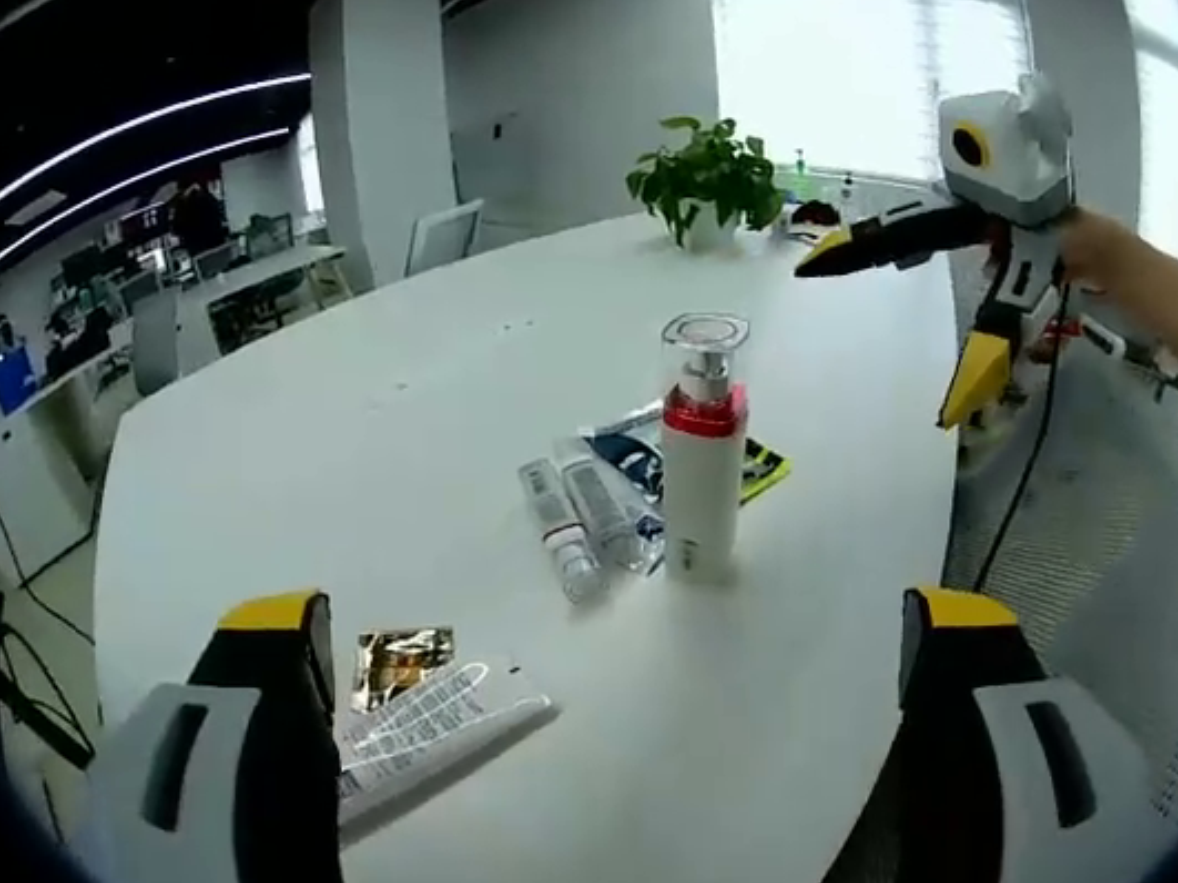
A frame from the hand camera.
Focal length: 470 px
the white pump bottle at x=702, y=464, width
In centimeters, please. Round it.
4
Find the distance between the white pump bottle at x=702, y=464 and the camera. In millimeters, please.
228
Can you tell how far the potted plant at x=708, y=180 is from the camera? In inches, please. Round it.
38
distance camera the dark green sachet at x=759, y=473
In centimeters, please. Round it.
36
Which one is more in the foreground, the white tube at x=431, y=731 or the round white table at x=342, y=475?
white tube
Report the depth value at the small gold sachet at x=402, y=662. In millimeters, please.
224
